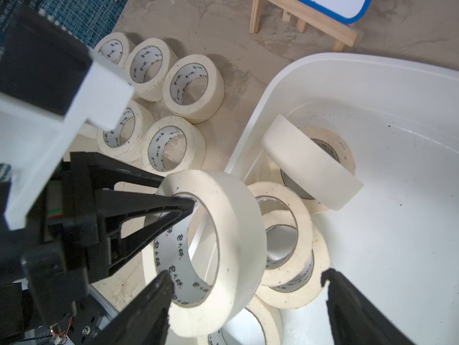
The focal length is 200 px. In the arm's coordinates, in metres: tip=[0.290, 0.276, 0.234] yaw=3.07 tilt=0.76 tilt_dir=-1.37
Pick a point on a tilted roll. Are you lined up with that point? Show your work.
Tilted roll: at (309, 163)
Where the gripper would land if lowered vertically: (287, 247)
Error right in the image ≈ 0.033 m
Error up in the image ≈ 0.079 m
Image right, in the arm's axes = (cos(yaw), sin(yaw)) = (cos(3.07), sin(3.07)) = (-0.997, 0.072)
Image up, in the arm's axes = (-sin(yaw), cos(yaw)) = (-0.072, -0.997)
Move = error right * image right + error up * image up = 0.033 * (-0.997, 0.072) + 0.079 * (-0.072, -0.997) = (-0.039, -0.076) m
Goal = tip + move = (0.290, 0.276) + (-0.039, -0.076) = (0.251, 0.200) m
Distance to move = sqrt((-0.039)^2 + (-0.076)^2) = 0.085 m
Lined up (within 0.02 m)? 0.085 >= 0.02, so no
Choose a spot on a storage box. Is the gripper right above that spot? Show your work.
Storage box: at (426, 211)
Where the gripper would land if lowered vertically: (287, 247)
Error right in the image ≈ 0.187 m
Error up in the image ≈ 0.048 m
Image right, in the arm's axes = (cos(yaw), sin(yaw)) = (cos(3.07), sin(3.07)) = (-0.997, 0.072)
Image up, in the arm's axes = (-sin(yaw), cos(yaw)) = (-0.072, -0.997)
Move = error right * image right + error up * image up = 0.187 * (-0.997, 0.072) + 0.048 * (-0.072, -0.997) = (-0.190, -0.034) m
Goal = tip + move = (0.290, 0.276) + (-0.190, -0.034) = (0.100, 0.242) m
Distance to move = sqrt((-0.190)^2 + (-0.034)^2) = 0.193 m
Lined up (within 0.02 m)? 0.193 >= 0.02, so no
